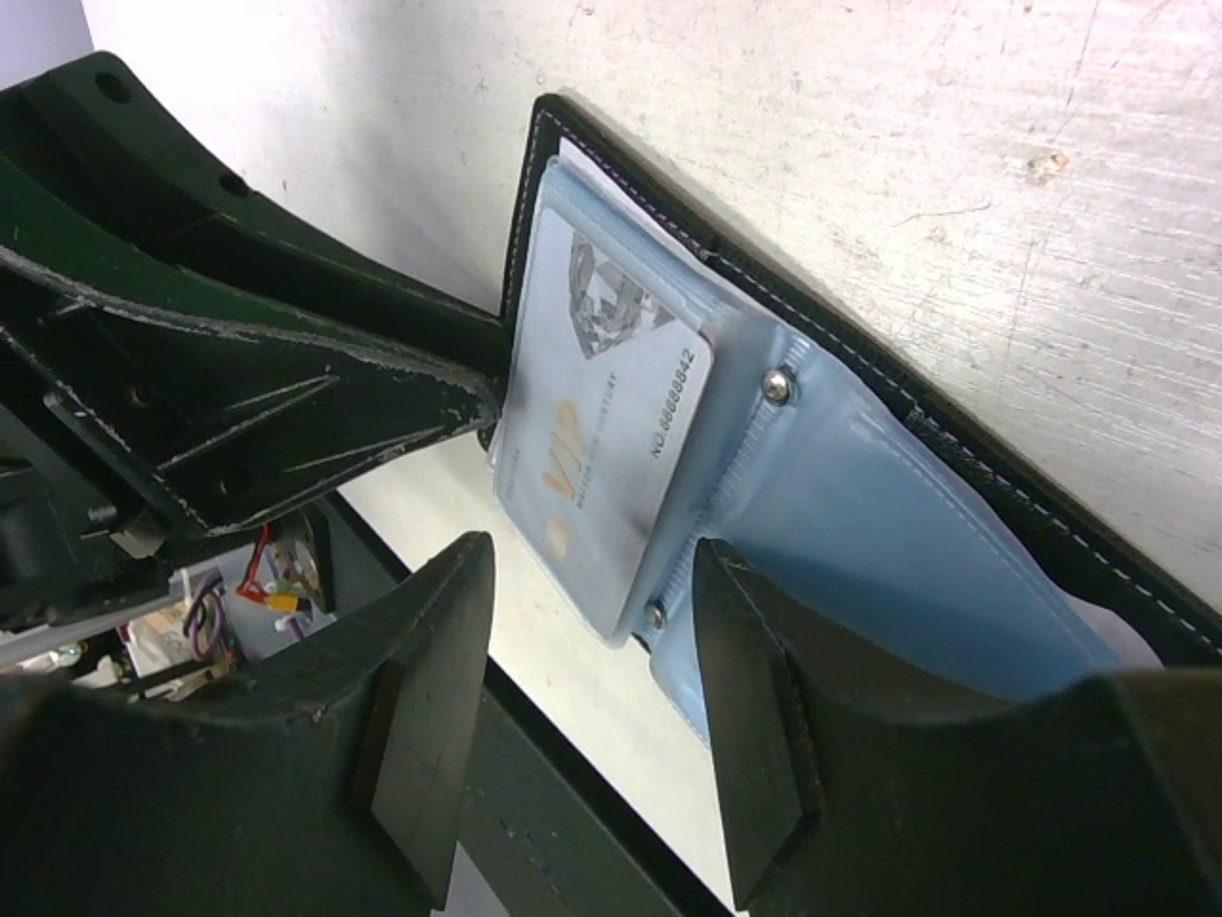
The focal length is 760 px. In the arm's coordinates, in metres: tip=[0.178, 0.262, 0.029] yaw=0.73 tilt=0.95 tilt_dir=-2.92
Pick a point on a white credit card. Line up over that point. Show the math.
White credit card: at (608, 373)
Where the gripper would land: (641, 528)
Gap right in the image ≈ -0.011 m
Gap up in the image ≈ 0.031 m
Image right, in the arm's axes = (cos(yaw), sin(yaw)) = (cos(0.73), sin(0.73)) = (0.745, 0.667)
Image up, in the arm's axes = (-sin(yaw), cos(yaw)) = (-0.667, 0.745)
Move = gap right · image right + gap up · image up = -0.011 · (0.745, 0.667) + 0.031 · (-0.667, 0.745) = (-0.029, 0.016) m
New position = tip + move = (0.178, 0.262) + (-0.029, 0.016) = (0.149, 0.278) m
Length of the move = √((-0.029)² + 0.016²) = 0.033 m
Lined up to begin with (within 0.02 m)? 0.033 ≥ 0.02, so no
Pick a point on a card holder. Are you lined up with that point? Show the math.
Card holder: at (863, 491)
Where the gripper would land: (641, 528)
Gap right in the image ≈ 0.045 m
Gap up in the image ≈ 0.027 m
Image right, in the arm's axes = (cos(yaw), sin(yaw)) = (cos(0.73), sin(0.73)) = (0.745, 0.667)
Image up, in the arm's axes = (-sin(yaw), cos(yaw)) = (-0.667, 0.745)
Move = gap right · image right + gap up · image up = 0.045 · (0.745, 0.667) + 0.027 · (-0.667, 0.745) = (0.016, 0.050) m
New position = tip + move = (0.178, 0.262) + (0.016, 0.050) = (0.194, 0.312) m
Length of the move = √(0.016² + 0.050²) = 0.052 m
Lined up (within 0.02 m)? 0.052 ≥ 0.02, so no
